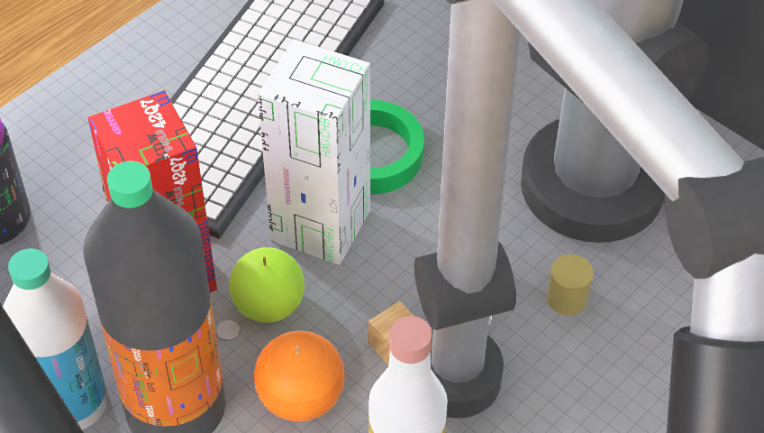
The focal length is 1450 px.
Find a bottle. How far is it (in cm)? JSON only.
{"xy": [155, 308], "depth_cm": 107.5}
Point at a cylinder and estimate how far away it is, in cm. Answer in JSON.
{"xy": [569, 284], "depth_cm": 129.7}
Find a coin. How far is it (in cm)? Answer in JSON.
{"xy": [228, 330], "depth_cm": 131.3}
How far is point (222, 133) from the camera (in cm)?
143.9
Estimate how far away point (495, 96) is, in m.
0.964
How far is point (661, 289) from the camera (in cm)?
134.7
